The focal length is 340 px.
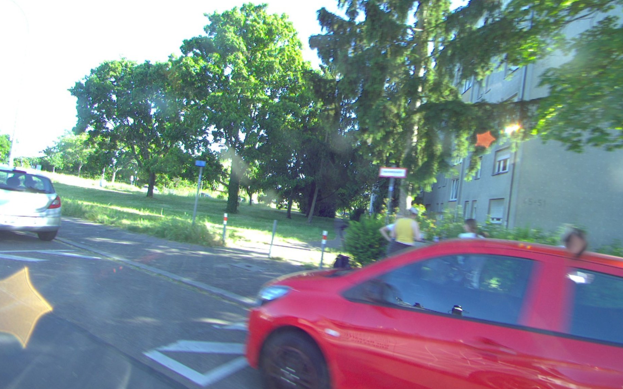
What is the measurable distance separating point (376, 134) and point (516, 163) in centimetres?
1192

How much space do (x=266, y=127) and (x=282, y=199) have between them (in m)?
20.7

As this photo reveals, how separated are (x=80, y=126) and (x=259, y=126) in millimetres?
16758

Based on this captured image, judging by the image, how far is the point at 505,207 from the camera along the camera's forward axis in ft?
56.0

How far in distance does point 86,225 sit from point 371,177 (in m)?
20.9

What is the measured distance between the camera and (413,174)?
345 inches

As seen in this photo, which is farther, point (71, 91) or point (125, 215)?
point (71, 91)

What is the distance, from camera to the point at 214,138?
28.4 meters

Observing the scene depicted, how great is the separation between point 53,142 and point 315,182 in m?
75.4

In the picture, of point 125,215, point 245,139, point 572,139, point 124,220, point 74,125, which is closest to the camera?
point 572,139

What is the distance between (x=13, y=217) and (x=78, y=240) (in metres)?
1.63

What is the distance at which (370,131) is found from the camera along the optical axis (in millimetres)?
8289

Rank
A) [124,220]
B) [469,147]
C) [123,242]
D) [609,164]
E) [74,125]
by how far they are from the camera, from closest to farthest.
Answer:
[123,242] → [469,147] → [124,220] → [609,164] → [74,125]

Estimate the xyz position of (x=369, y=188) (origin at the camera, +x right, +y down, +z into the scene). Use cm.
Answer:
(528, -54, 3052)

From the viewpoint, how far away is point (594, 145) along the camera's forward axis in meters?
5.97

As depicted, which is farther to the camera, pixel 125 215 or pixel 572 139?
pixel 125 215

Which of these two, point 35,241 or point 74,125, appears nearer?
point 35,241

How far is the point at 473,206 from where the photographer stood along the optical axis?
2124 centimetres

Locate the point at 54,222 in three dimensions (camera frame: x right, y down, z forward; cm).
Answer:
(-555, 58, 719)

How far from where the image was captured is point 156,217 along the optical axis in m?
14.9

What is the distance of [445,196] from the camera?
87.4 ft

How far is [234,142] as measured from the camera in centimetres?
3194

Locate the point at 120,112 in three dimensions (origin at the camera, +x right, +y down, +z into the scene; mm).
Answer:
(-17690, -7294, 31121)
